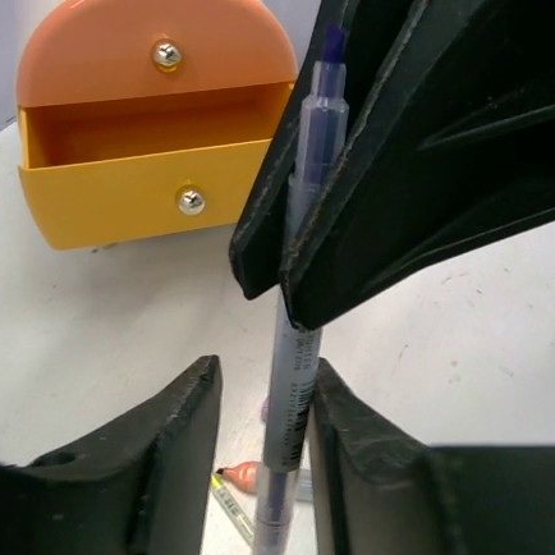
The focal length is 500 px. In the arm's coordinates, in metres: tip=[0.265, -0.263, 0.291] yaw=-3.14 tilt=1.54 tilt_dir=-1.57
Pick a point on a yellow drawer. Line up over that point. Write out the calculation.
Yellow drawer: pixel (137, 192)
Going straight down, the gripper lands at: (261, 368)
Gap right in the image ~ -0.091 m
Gap up in the image ~ 0.214 m
Image right, in the arm's axes = (cos(yaw), sin(yaw)) = (cos(-3.14), sin(-3.14)) = (-1.000, -0.002)
Image up, in the arm's axes = (-sin(yaw), cos(yaw)) = (0.002, -1.000)
Move = gap right * image right + gap up * image up = -0.091 * (-1.000, -0.002) + 0.214 * (0.002, -1.000) = (0.091, -0.214) m
Target = tip + move = (0.265, -0.263) + (0.091, -0.214) = (0.356, -0.477) m
Distance to move = sqrt(0.091**2 + (-0.214)**2) = 0.233 m
Already lined up (within 0.02 m)? 0.233 >= 0.02, so no
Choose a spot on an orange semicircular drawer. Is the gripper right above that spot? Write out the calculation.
Orange semicircular drawer: pixel (155, 58)
Going straight down, the gripper lands at: (261, 368)
Gap right in the image ~ -0.082 m
Gap up in the image ~ 0.283 m
Image right, in the arm's axes = (cos(yaw), sin(yaw)) = (cos(-3.14), sin(-3.14)) = (-1.000, -0.002)
Image up, in the arm's axes = (-sin(yaw), cos(yaw)) = (0.002, -1.000)
Move = gap right * image right + gap up * image up = -0.082 * (-1.000, -0.002) + 0.283 * (0.002, -1.000) = (0.083, -0.283) m
Target = tip + move = (0.265, -0.263) + (0.083, -0.283) = (0.348, -0.546) m
Distance to move = sqrt(0.083**2 + (-0.283)**2) = 0.295 m
Lined up (within 0.02 m)? 0.295 >= 0.02, so no
